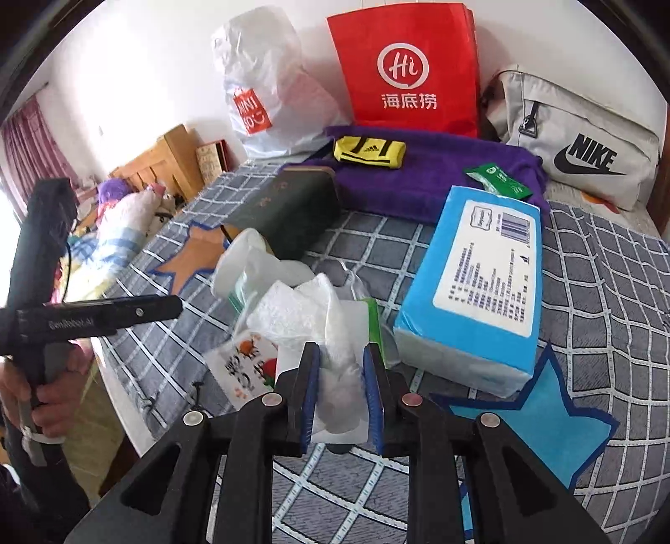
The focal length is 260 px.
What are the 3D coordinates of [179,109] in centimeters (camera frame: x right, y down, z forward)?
(-61.9, -67.6, 67.3)

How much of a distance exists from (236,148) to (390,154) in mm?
650

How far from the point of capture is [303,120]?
1.304 ft

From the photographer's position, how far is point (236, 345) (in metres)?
0.188

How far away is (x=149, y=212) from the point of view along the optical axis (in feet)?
2.755

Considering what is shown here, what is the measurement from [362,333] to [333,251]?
163mm

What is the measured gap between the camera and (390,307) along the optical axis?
21.4cm

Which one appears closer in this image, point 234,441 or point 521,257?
point 234,441

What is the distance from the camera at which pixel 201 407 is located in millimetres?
186

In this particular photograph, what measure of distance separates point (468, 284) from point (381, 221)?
0.527 feet

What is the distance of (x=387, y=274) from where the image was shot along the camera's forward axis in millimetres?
237

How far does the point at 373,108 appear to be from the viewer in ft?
1.255

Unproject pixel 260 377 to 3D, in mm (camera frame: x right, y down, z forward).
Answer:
(-59, 68, 175)

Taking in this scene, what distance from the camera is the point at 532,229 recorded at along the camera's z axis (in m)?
0.158

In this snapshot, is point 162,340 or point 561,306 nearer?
point 561,306

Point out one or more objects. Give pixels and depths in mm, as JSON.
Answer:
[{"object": "blue tissue pack", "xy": [473, 292], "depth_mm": 140}, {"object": "crumpled white tissue", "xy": [335, 335], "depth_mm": 113}]

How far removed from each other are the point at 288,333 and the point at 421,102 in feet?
1.361

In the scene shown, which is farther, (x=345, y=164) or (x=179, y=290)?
(x=345, y=164)
